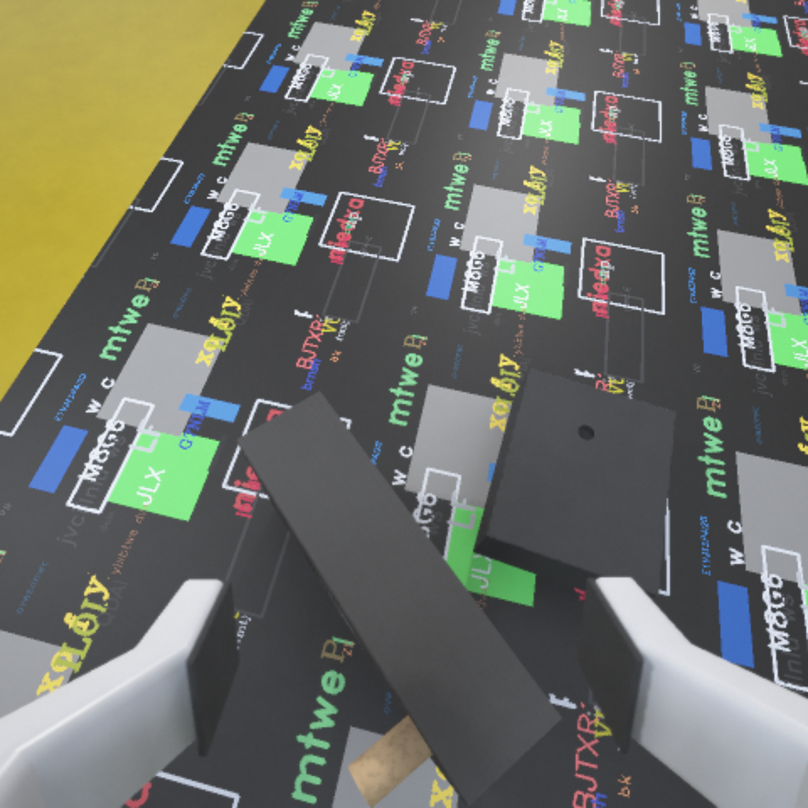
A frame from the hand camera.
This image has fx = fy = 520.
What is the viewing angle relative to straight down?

28 degrees

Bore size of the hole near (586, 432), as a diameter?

7 mm

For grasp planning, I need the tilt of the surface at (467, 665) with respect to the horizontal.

0 degrees

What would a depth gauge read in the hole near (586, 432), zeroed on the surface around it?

4 mm

